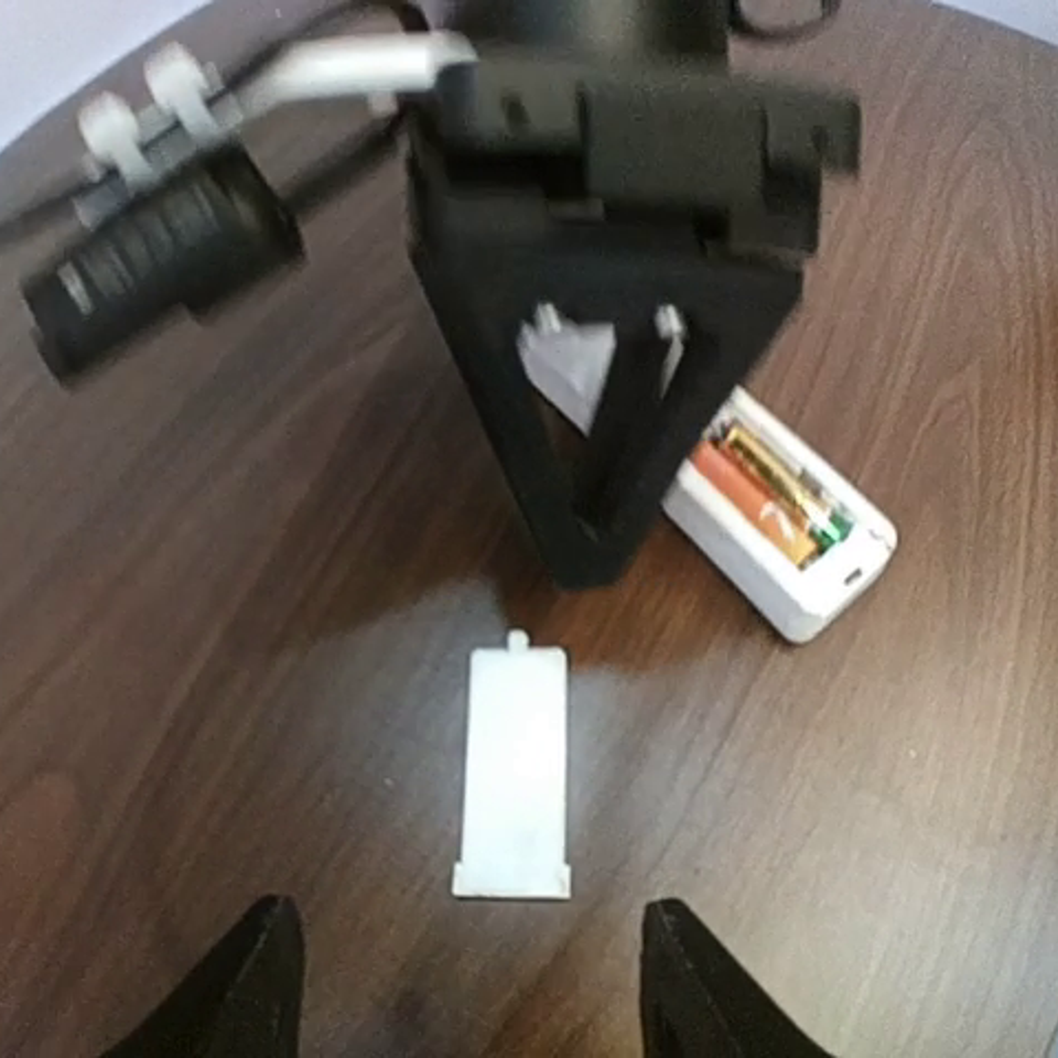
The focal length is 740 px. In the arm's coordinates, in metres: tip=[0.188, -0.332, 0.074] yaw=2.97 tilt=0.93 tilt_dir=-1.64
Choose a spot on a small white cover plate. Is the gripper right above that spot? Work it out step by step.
Small white cover plate: at (512, 772)
Spot straight below the gripper: (514, 930)
Gap right in the picture ≈ 0.000 m
Gap up in the picture ≈ 0.039 m
Picture right, in the arm's axes = (cos(yaw), sin(yaw)) = (cos(2.97), sin(2.97)) = (-0.985, 0.171)
Picture up, in the arm's axes = (-sin(yaw), cos(yaw)) = (-0.171, -0.985)
Move = gap right × picture right + gap up × picture up = 0.000 × (-0.985, 0.171) + 0.039 × (-0.171, -0.985) = (-0.007, -0.038) m
Target = tip + move = (0.188, -0.332) + (-0.007, -0.038) = (0.181, -0.370) m
Length of the move = √((-0.007)² + (-0.038)²) = 0.039 m
Lined up (within 0.02 m)? 0.039 ≥ 0.02, so no
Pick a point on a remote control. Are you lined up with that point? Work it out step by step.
Remote control: at (794, 556)
Spot straight below the gripper: (514, 930)
Gap right in the picture ≈ 0.071 m
Gap up in the picture ≈ 0.081 m
Picture right, in the arm's axes = (cos(yaw), sin(yaw)) = (cos(2.97), sin(2.97)) = (-0.985, 0.171)
Picture up, in the arm's axes = (-sin(yaw), cos(yaw)) = (-0.171, -0.985)
Move = gap right × picture right + gap up × picture up = 0.071 × (-0.985, 0.171) + 0.081 × (-0.171, -0.985) = (-0.084, -0.068) m
Target = tip + move = (0.188, -0.332) + (-0.084, -0.068) = (0.104, -0.400) m
Length of the move = √((-0.084)² + (-0.068)²) = 0.108 m
Lined up (within 0.02 m)? 0.108 ≥ 0.02, so no
